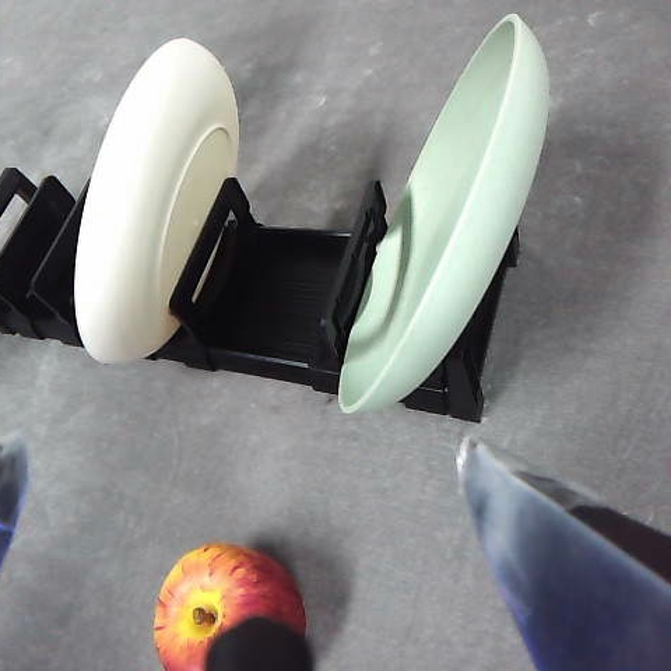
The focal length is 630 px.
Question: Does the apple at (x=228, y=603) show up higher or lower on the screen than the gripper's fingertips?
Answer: lower

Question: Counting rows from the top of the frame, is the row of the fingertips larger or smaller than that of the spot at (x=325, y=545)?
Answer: smaller

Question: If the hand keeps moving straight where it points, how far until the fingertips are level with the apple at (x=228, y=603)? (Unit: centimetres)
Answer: 11 cm

